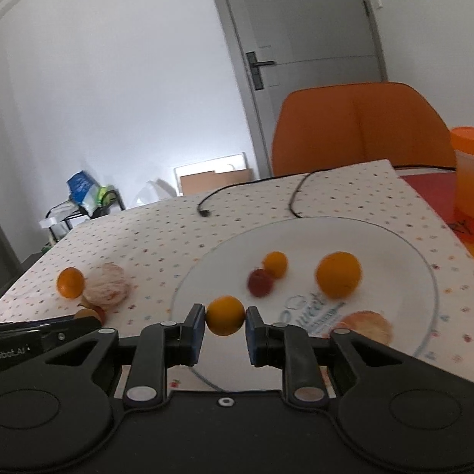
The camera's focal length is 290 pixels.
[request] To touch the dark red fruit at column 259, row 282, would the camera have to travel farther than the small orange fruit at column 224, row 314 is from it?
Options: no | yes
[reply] yes
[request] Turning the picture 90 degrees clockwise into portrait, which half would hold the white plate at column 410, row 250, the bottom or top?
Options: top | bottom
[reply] bottom
